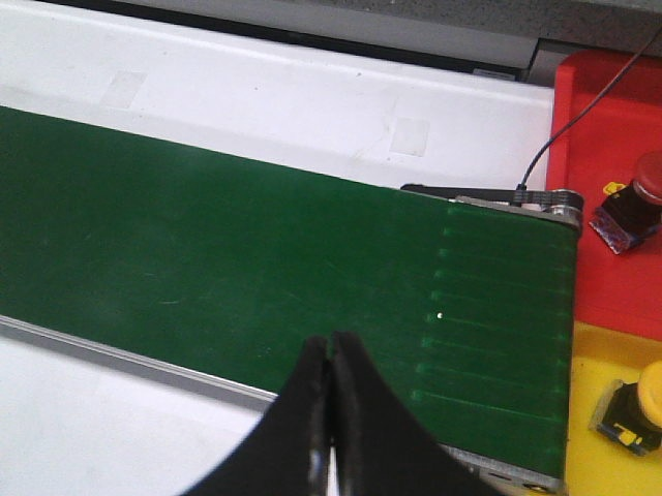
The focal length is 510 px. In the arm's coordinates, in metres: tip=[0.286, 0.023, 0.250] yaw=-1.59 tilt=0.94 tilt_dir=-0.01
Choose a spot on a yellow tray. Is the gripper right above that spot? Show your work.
Yellow tray: pixel (600, 357)
Where the gripper would land: (348, 480)
Offset right in the image ≈ 0.169 m
Offset up in the image ≈ 0.080 m
Image right, in the arm's axes = (cos(yaw), sin(yaw)) = (cos(-1.59), sin(-1.59)) = (-0.019, -1.000)
Image up, in the arm's axes = (-sin(yaw), cos(yaw)) = (1.000, -0.019)
Move = offset right * image right + offset up * image up = 0.169 * (-0.019, -1.000) + 0.080 * (1.000, -0.019) = (0.077, -0.171) m
New position = tip + move = (0.286, 0.023) + (0.077, -0.171) = (0.363, -0.148) m
Distance to move = sqrt(0.077^2 + (-0.171)^2) = 0.188 m
Lined up (within 0.02 m)? 0.188 >= 0.02, so no
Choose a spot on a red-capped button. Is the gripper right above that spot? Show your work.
Red-capped button: pixel (633, 207)
Where the gripper would land: (348, 480)
Offset right in the image ≈ 0.200 m
Offset up in the image ≈ 0.168 m
Image right, in the arm's axes = (cos(yaw), sin(yaw)) = (cos(-1.59), sin(-1.59)) = (-0.019, -1.000)
Image up, in the arm's axes = (-sin(yaw), cos(yaw)) = (1.000, -0.019)
Move = offset right * image right + offset up * image up = 0.200 * (-0.019, -1.000) + 0.168 * (1.000, -0.019) = (0.164, -0.203) m
New position = tip + move = (0.286, 0.023) + (0.164, -0.203) = (0.450, -0.180) m
Distance to move = sqrt(0.164^2 + (-0.203)^2) = 0.261 m
Lined up (within 0.02 m)? 0.261 >= 0.02, so no
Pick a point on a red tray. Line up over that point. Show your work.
Red tray: pixel (611, 115)
Where the gripper would land: (348, 480)
Offset right in the image ≈ 0.240 m
Offset up in the image ≈ 0.296 m
Image right, in the arm's axes = (cos(yaw), sin(yaw)) = (cos(-1.59), sin(-1.59)) = (-0.019, -1.000)
Image up, in the arm's axes = (-sin(yaw), cos(yaw)) = (1.000, -0.019)
Move = offset right * image right + offset up * image up = 0.240 * (-0.019, -1.000) + 0.296 * (1.000, -0.019) = (0.291, -0.246) m
New position = tip + move = (0.286, 0.023) + (0.291, -0.246) = (0.577, -0.223) m
Distance to move = sqrt(0.291^2 + (-0.246)^2) = 0.381 m
Lined up before moving (within 0.02 m)? 0.381 >= 0.02, so no
